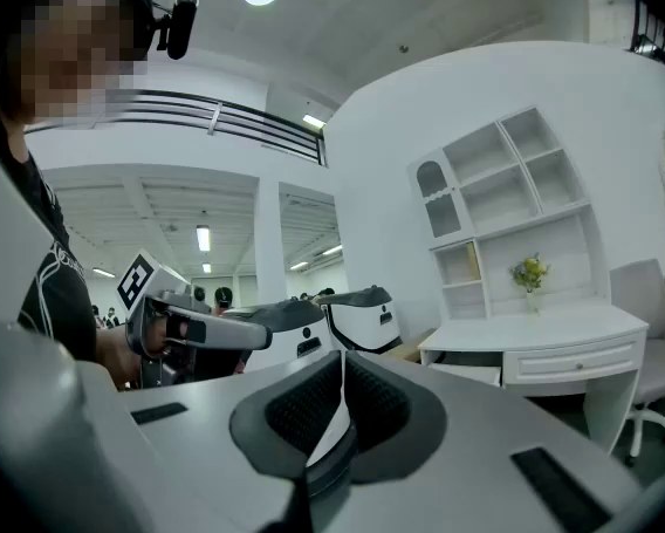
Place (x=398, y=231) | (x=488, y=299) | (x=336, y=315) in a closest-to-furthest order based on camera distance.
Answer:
(x=488, y=299) < (x=336, y=315) < (x=398, y=231)

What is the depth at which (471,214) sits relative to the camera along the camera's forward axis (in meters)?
1.030

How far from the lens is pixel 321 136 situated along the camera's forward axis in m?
2.616

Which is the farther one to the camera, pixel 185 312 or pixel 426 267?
pixel 426 267

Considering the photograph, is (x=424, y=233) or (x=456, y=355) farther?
(x=424, y=233)

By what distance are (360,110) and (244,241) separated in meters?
3.470

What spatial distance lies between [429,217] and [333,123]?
2.430m

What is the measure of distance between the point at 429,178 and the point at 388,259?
0.826 metres

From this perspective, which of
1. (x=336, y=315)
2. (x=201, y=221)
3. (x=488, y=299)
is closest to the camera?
(x=488, y=299)

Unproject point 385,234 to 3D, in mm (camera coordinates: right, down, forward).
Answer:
(522, -311, 1666)

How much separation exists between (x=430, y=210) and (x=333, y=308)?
97.9cm

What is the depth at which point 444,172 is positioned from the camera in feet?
3.143

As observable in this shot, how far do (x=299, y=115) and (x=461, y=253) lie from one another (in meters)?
5.051

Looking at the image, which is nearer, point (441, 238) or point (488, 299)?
point (488, 299)

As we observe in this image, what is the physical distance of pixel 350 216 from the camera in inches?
80.90

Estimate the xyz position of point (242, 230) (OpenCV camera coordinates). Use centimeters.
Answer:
(-180.5, -72.0, 332.1)

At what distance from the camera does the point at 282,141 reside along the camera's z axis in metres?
2.316

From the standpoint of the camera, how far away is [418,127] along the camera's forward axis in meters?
1.260

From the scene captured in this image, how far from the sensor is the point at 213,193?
2116 mm

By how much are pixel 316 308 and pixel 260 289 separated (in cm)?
82.1

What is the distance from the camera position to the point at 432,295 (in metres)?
1.292

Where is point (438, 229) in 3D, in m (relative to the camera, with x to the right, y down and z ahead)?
(0.691, -0.244, 1.026)

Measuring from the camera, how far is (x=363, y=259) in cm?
190.7
